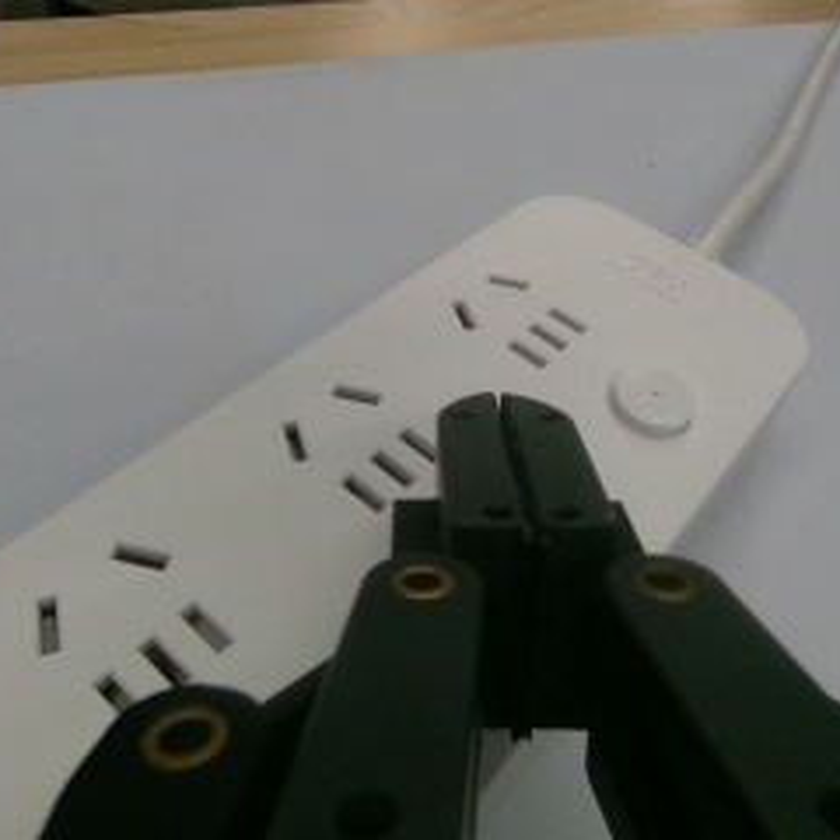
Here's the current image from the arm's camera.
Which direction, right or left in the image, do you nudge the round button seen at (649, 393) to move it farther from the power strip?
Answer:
right
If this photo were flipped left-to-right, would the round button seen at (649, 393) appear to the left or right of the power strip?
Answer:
left
